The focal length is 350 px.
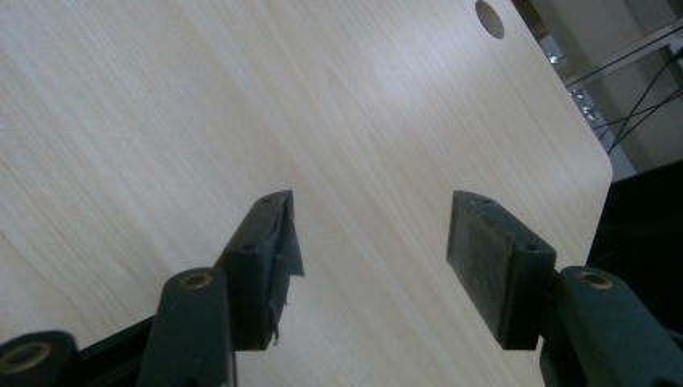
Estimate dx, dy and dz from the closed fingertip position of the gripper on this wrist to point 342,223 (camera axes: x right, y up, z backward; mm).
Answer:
(-8, -11, -96)

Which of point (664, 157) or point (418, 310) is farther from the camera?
point (664, 157)

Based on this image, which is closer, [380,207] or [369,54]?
[380,207]

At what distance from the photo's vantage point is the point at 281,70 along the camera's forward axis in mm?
216

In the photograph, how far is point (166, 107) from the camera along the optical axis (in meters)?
0.171

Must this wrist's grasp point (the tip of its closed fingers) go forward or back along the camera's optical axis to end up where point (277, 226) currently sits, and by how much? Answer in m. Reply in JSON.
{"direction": "back", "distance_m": 0.025}

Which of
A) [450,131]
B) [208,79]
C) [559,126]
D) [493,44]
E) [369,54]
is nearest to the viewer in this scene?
[208,79]

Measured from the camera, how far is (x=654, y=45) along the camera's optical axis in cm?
66.4

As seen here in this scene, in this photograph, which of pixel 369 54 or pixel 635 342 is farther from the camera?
pixel 369 54

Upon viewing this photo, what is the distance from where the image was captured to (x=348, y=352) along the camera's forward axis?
0.187 metres

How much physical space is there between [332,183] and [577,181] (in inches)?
13.26

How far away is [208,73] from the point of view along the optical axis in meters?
0.188

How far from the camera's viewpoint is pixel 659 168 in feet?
2.446

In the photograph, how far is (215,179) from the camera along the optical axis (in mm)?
174

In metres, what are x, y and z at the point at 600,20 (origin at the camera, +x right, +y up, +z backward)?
(0.534, 0.356, -0.716)

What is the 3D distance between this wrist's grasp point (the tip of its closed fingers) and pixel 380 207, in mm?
117

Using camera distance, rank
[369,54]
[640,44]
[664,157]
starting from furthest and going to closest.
[664,157] → [640,44] → [369,54]

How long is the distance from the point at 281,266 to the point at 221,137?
11.5cm

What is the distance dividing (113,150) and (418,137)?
198 mm

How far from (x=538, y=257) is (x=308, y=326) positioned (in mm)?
135

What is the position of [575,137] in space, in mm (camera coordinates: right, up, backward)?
(295, 69, -436)

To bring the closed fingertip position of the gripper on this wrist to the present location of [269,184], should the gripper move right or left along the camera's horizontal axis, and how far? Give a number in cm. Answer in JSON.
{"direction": "left", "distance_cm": 4.7}

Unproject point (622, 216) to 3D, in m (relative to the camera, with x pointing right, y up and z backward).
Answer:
(0.645, -0.054, -0.796)

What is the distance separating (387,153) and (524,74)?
0.869ft

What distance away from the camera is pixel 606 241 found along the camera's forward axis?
0.786 m

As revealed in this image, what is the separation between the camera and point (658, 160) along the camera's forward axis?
29.60 inches
